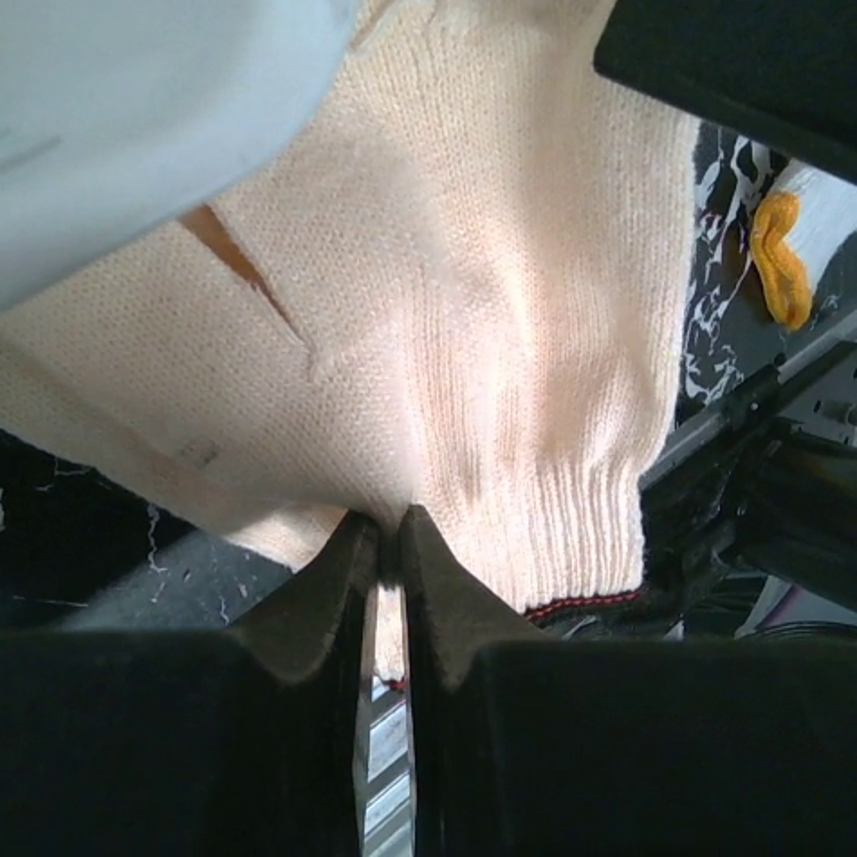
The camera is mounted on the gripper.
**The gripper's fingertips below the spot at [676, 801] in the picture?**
Nope.

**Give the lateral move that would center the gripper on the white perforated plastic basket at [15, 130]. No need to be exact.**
5 cm left.

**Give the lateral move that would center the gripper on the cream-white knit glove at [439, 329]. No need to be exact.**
1 cm right.

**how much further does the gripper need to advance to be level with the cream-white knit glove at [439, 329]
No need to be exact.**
3 cm.

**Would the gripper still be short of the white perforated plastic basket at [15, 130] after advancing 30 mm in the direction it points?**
Nope.

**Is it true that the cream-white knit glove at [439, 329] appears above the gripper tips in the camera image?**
Yep.

